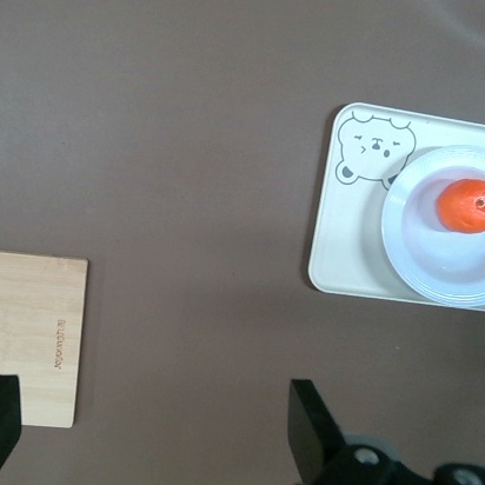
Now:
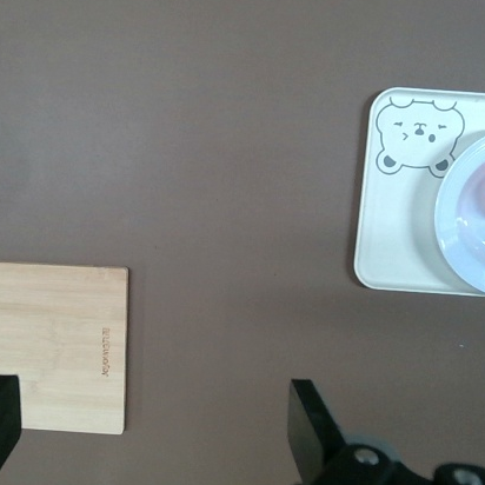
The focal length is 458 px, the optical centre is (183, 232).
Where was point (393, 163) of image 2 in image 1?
[351, 174]
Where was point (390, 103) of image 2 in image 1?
[352, 116]
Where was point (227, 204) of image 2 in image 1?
[192, 202]
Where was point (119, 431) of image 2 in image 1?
[68, 424]
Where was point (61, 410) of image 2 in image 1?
hidden
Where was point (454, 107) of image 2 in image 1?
[408, 126]
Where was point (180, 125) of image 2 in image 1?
[151, 119]
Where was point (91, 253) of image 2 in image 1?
[50, 243]
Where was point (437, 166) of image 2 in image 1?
[389, 180]
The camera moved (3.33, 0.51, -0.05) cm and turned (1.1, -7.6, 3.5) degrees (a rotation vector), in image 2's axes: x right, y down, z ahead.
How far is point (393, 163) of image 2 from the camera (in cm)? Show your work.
In image 1: (351, 174)
Lens distortion: small
Corrected for the turn = (351, 174) rotated by (-1.1, 7.6, -3.5) degrees = (419, 167)
Parallax in x = 419 - 393 = 26 px
Pixels from centre = 419 - 183 = 236 px
Depth = (focal length × move right - pixels from centre × move ahead) / parallax = (458 × 3.33 - 236 × (-0.05)) / 26 = (1525.14 - (-11.8)) / 26 = 1536.94 / 26 = 59.1 cm
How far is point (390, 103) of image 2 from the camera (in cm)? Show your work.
In image 1: (352, 116)
Lens distortion: small
Corrected for the turn = (352, 116) rotated by (-1.1, 7.6, -3.5) degrees = (416, 106)
Parallax in x = 416 - 390 = 26 px
Pixels from centre = 416 - 183 = 233 px
Depth = (focal length × move right - pixels from centre × move ahead) / parallax = (458 × 3.33 - 233 × (-0.05)) / 26 = (1525.14 - (-11.65)) / 26 = 1536.79 / 26 = 59.1 cm
